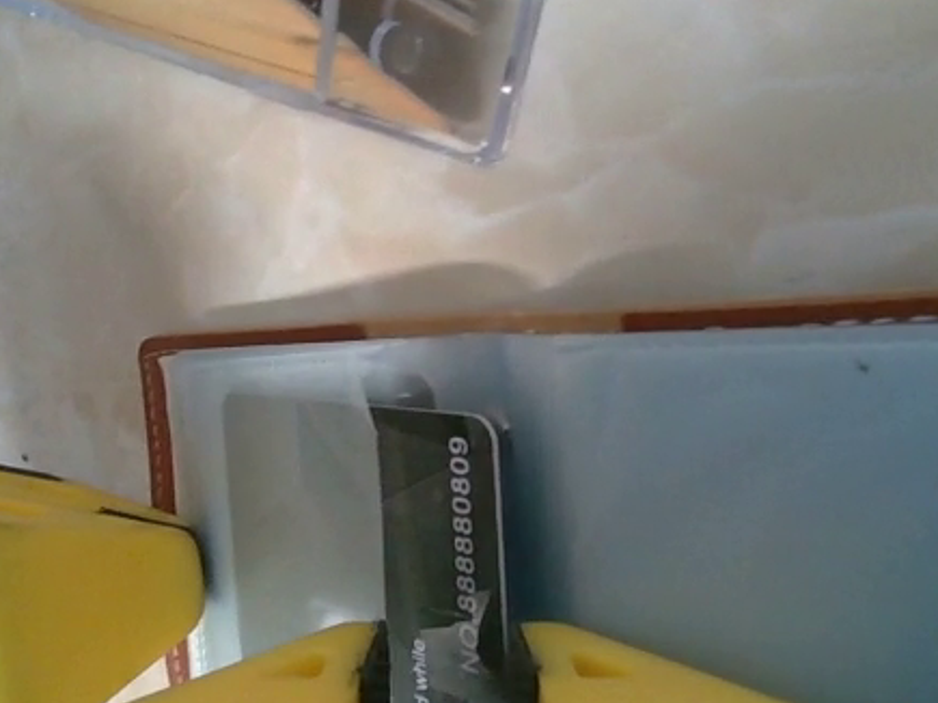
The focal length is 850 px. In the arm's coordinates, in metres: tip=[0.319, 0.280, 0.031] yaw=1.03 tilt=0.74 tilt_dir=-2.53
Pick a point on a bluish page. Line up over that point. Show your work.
Bluish page: pixel (792, 529)
Going straight down, the gripper lands at: (470, 652)
Offset right in the image ≈ 0.032 m
Offset up in the image ≈ 0.022 m
Image right, in the arm's axes = (cos(yaw), sin(yaw)) = (cos(1.03), sin(1.03)) = (0.515, 0.857)
Image up, in the arm's axes = (-sin(yaw), cos(yaw)) = (-0.857, 0.515)
Move = offset right × image right + offset up × image up = 0.032 × (0.515, 0.857) + 0.022 × (-0.857, 0.515) = (-0.002, 0.039) m
New position = tip + move = (0.319, 0.280) + (-0.002, 0.039) = (0.317, 0.319) m
Distance to move = √((-0.002)² + 0.039²) = 0.039 m
Lined up to begin with (within 0.02 m)? 0.039 ≥ 0.02, so no
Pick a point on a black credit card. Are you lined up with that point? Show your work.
Black credit card: pixel (440, 529)
Going straight down, the gripper lands at: (470, 652)
Offset right in the image ≈ -0.005 m
Offset up in the image ≈ 0.013 m
Image right, in the arm's axes = (cos(yaw), sin(yaw)) = (cos(1.03), sin(1.03)) = (0.515, 0.857)
Image up, in the arm's axes = (-sin(yaw), cos(yaw)) = (-0.857, 0.515)
Move = offset right × image right + offset up × image up = -0.005 × (0.515, 0.857) + 0.013 × (-0.857, 0.515) = (-0.014, 0.002) m
New position = tip + move = (0.319, 0.280) + (-0.014, 0.002) = (0.305, 0.282) m
Distance to move = √((-0.014)² + 0.002²) = 0.014 m
Lined up (within 0.02 m)? 0.014 < 0.02, so yes
